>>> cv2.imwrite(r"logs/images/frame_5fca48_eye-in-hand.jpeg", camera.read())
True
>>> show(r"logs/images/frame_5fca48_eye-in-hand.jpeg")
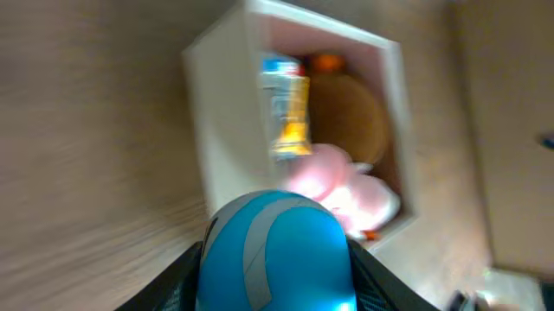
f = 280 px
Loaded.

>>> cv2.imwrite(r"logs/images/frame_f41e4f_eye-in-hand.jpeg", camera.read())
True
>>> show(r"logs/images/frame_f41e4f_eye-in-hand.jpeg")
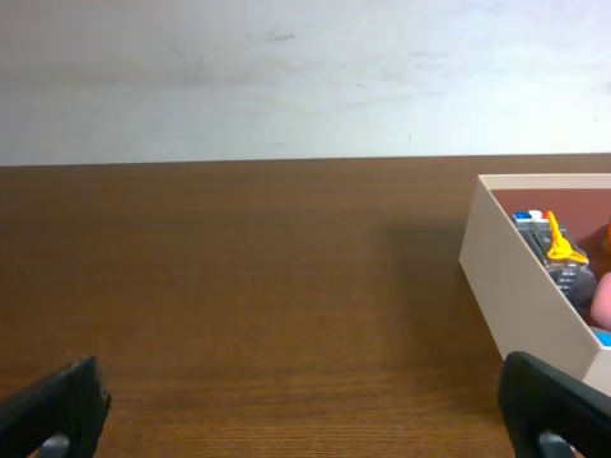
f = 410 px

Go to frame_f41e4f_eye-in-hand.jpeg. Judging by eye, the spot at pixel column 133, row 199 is 0.53 metres from the camera.
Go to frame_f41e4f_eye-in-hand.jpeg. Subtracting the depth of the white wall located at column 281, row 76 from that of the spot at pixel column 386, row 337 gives -0.24 metres.
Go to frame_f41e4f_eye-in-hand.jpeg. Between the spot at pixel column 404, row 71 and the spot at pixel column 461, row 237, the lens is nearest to the spot at pixel column 461, row 237.
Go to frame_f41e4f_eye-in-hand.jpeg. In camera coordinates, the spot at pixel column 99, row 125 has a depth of 0.60 metres.
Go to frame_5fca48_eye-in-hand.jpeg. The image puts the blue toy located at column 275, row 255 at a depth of 0.07 metres.
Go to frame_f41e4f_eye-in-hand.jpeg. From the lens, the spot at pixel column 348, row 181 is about 0.56 metres away.
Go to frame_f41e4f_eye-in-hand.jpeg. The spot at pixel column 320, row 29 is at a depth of 0.53 metres.
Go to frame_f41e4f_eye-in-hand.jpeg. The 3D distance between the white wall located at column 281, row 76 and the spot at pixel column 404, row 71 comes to 0.17 metres.
